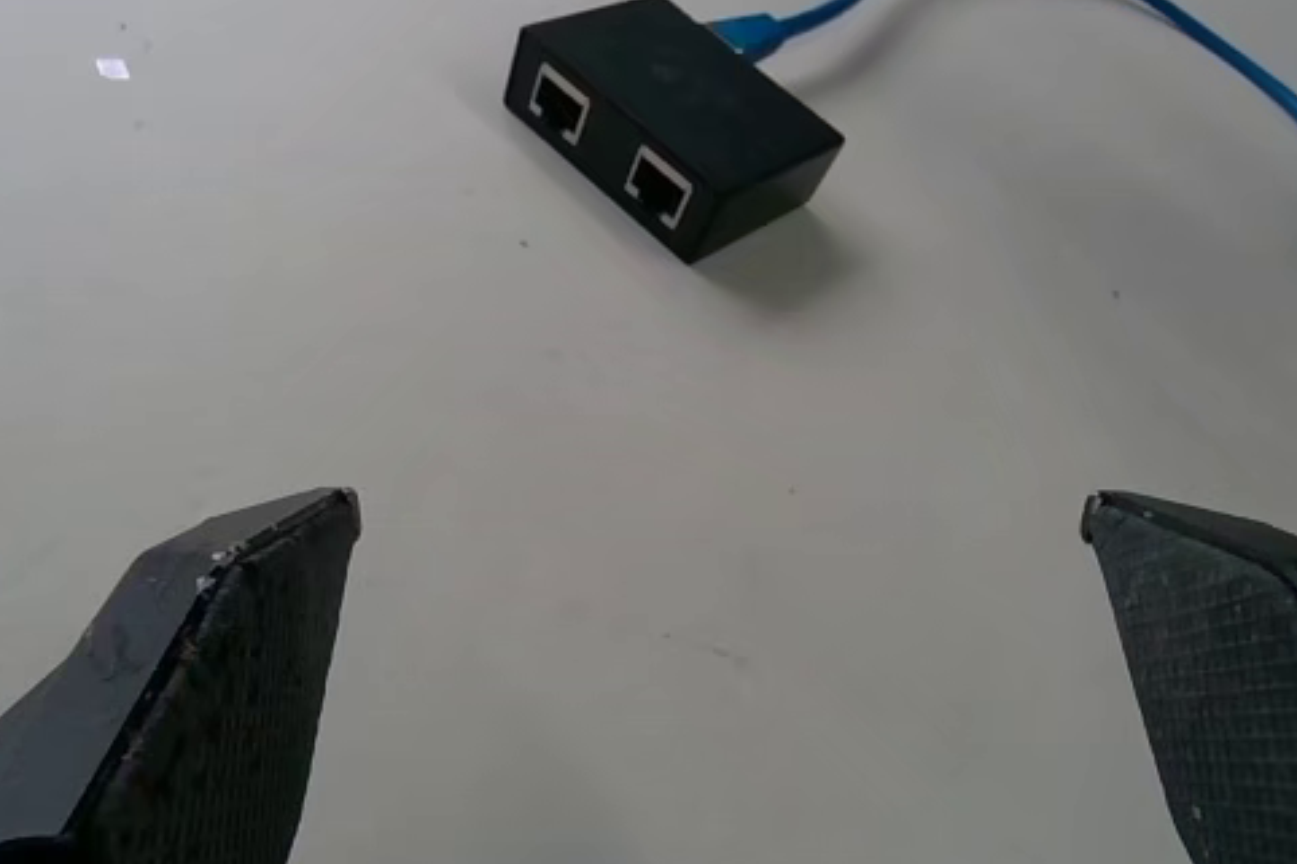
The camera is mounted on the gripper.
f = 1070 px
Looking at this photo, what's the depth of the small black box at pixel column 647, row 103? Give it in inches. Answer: Somewhere near 8.1 in.
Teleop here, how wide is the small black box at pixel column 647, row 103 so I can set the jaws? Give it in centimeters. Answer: I'd put it at 6.2 cm.
